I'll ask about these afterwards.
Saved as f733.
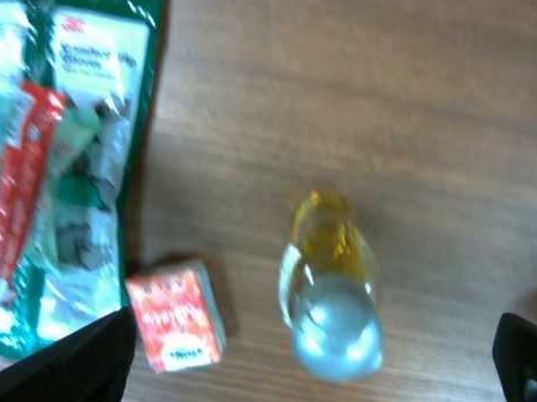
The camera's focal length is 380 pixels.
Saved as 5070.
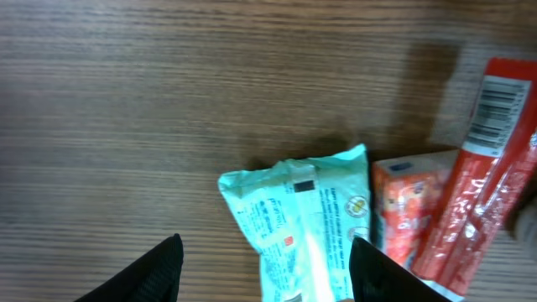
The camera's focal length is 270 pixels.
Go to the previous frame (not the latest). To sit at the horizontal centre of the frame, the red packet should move right.
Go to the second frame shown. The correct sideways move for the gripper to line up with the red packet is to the right.
